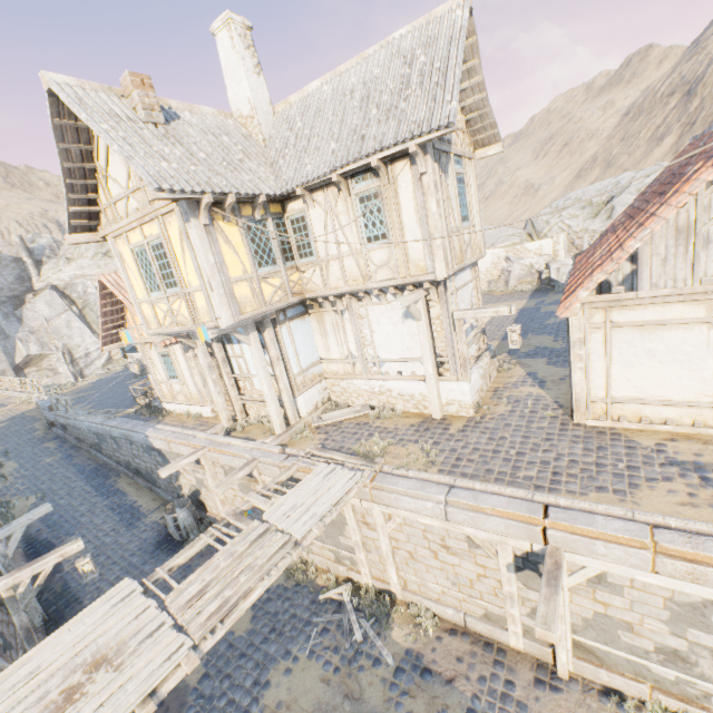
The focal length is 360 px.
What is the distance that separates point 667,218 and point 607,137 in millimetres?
87750

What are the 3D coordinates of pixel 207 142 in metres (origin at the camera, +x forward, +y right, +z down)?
(9.68, -4.04, -5.82)

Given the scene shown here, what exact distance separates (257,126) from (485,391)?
35.8ft

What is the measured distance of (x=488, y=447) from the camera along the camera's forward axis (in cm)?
853

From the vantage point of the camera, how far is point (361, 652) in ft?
26.0

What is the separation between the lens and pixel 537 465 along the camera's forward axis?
24.8ft

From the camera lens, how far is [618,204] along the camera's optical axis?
22859 millimetres

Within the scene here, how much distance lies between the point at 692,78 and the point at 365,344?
75.3 m

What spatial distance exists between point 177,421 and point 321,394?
677cm

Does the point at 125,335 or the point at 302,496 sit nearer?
the point at 302,496

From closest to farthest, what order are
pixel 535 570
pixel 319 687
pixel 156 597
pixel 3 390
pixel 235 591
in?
1. pixel 235 591
2. pixel 535 570
3. pixel 319 687
4. pixel 156 597
5. pixel 3 390

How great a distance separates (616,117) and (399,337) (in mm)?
96864

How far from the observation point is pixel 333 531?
954 cm

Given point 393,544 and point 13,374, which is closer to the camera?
point 393,544

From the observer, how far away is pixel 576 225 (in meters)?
23.3

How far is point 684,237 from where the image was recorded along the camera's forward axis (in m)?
6.45

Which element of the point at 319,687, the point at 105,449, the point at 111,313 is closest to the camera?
the point at 319,687

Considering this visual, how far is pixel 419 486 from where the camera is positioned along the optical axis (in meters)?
7.54

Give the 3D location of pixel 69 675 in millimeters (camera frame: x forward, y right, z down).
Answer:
(5094, -4099, 4560)

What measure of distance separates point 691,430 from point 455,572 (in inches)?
228

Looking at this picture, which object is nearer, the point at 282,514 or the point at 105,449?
the point at 282,514

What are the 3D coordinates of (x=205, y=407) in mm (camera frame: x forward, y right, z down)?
(14539, -6156, 2067)

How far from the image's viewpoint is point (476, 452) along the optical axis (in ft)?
27.7
